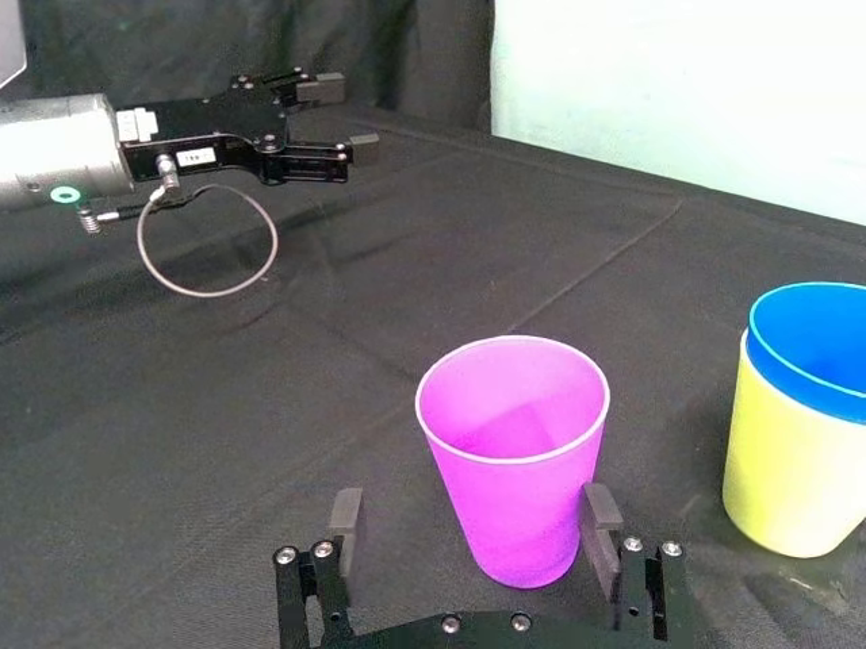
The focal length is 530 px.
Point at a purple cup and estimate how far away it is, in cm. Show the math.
Pixel: (509, 406)
Edge pixels: (477, 562), (526, 335)
Apparent size = sqrt((526 - 477)**2 + (562 - 335)**2) = 232 px
True size ~ 9.2 cm
Distance from the camera = focal length * true size / apparent size = 530 * 9.2 / 232 = 21.0 cm
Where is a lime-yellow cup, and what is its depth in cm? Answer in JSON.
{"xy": [794, 469], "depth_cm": 17.7}
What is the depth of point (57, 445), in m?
0.29
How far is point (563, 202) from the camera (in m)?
0.48
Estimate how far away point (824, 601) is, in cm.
19.4
